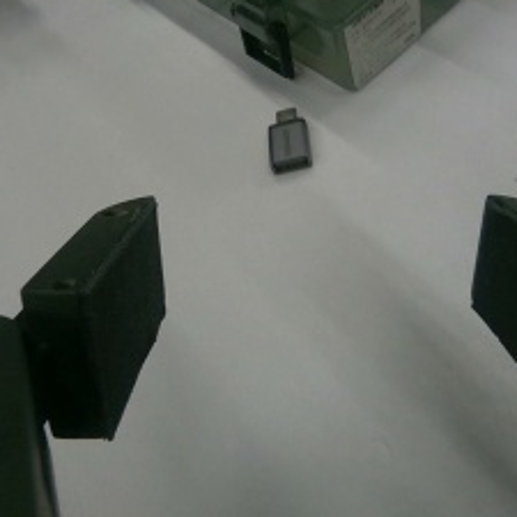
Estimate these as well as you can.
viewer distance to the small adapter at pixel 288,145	7 inches.
